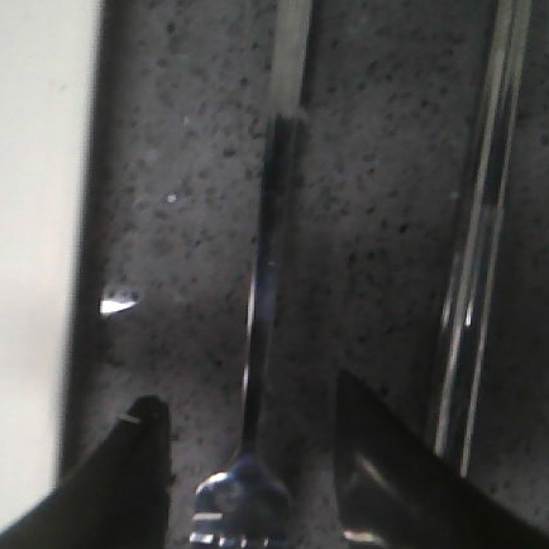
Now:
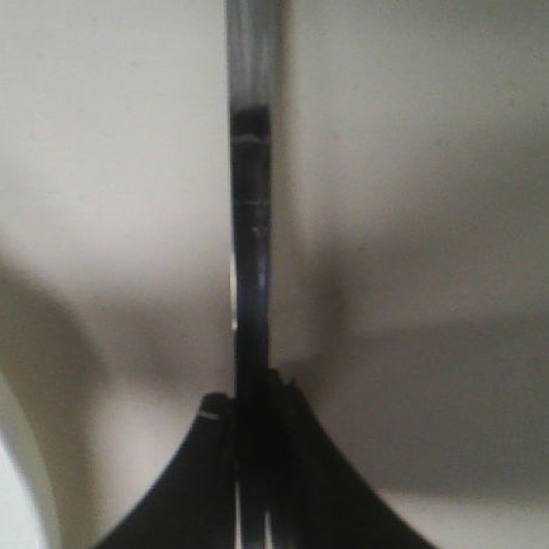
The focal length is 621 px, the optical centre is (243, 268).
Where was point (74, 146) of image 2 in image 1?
out of view
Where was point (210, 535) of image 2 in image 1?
on the gripper
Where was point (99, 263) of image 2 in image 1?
out of view
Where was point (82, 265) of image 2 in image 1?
out of view
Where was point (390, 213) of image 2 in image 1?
out of view
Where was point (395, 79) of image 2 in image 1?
out of view
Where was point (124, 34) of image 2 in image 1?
out of view
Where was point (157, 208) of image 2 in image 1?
out of view
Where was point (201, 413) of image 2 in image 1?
on the gripper
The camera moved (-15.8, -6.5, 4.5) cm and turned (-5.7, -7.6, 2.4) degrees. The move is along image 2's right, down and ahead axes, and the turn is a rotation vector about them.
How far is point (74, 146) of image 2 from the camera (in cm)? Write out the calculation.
In image 1: out of view, so can't triangulate
Estimated depth ≈ 12.1 cm
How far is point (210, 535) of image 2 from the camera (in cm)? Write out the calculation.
In image 1: it moves with the camera, so can't triangulate
Estimated depth ≈ 7.0 cm
